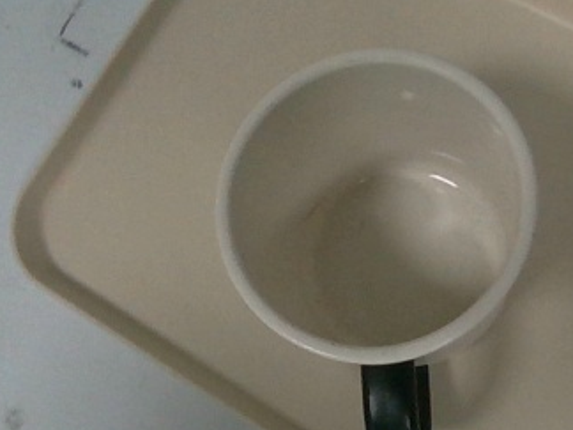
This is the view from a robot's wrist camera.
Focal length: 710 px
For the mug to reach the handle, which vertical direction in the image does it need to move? Down
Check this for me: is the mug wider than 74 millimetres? Yes
